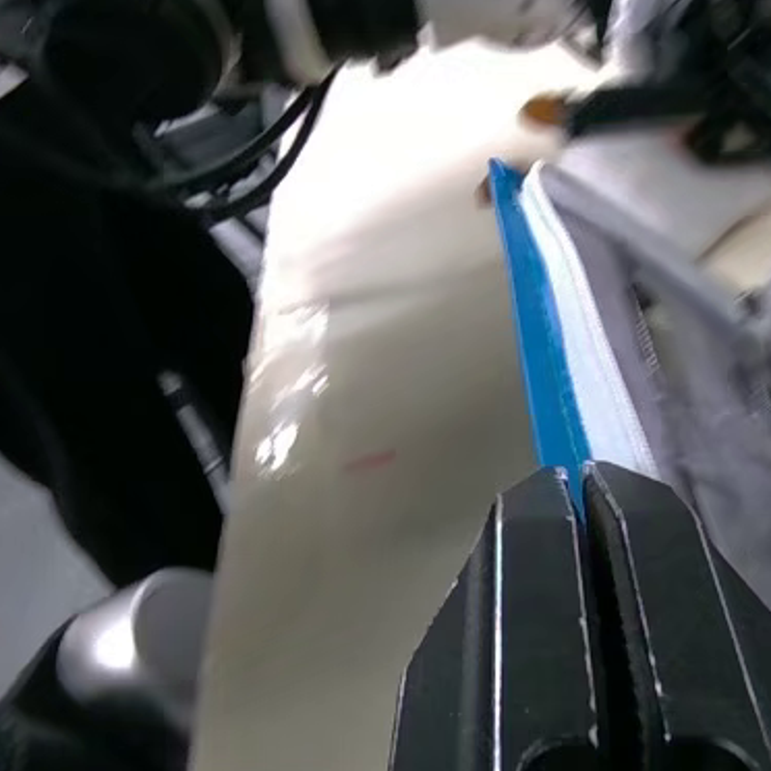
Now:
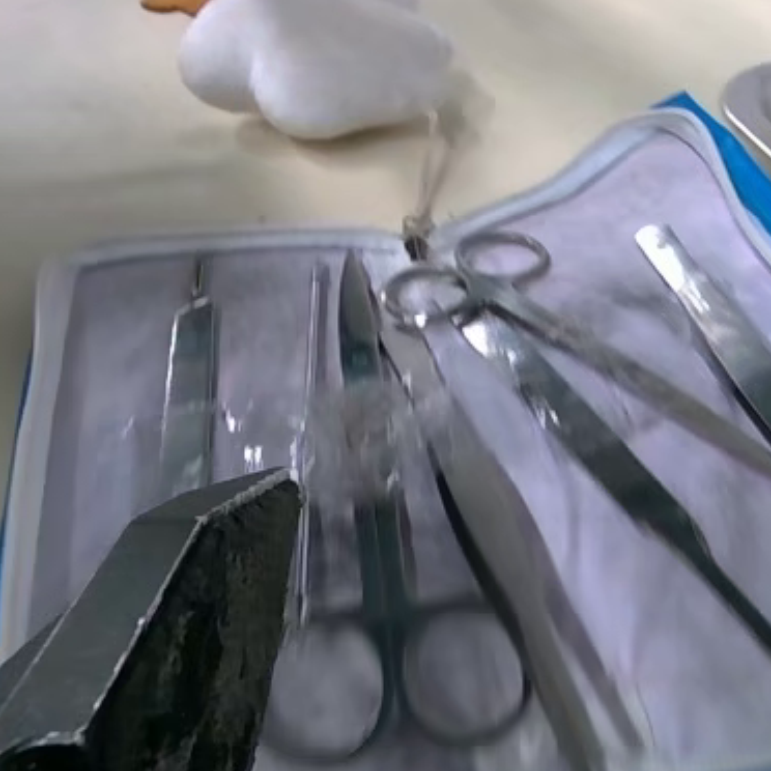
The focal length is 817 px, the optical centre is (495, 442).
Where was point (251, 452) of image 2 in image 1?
hidden
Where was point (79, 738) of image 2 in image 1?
on the gripper
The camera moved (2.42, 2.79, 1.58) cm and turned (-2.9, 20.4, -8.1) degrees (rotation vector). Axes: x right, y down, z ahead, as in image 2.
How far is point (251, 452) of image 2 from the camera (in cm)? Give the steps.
In image 1: hidden, so can't triangulate
Estimated depth ≈ 15.9 cm
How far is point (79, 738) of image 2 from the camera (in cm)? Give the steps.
In image 1: it moves with the camera, so can't triangulate
Estimated depth ≈ 5.3 cm
